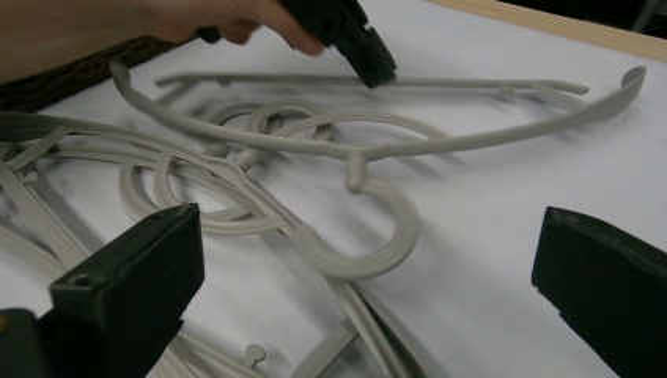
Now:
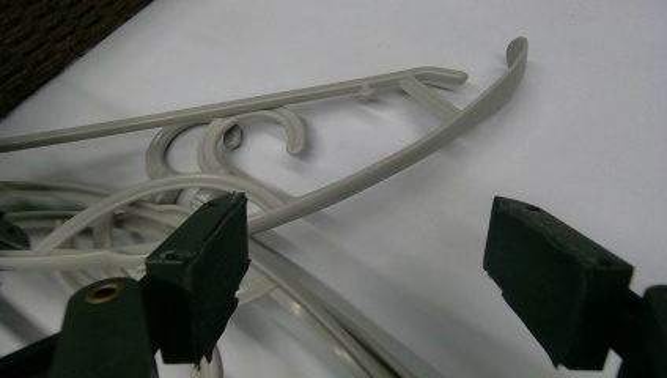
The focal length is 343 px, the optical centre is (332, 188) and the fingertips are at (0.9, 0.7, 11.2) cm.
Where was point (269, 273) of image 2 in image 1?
[285, 214]
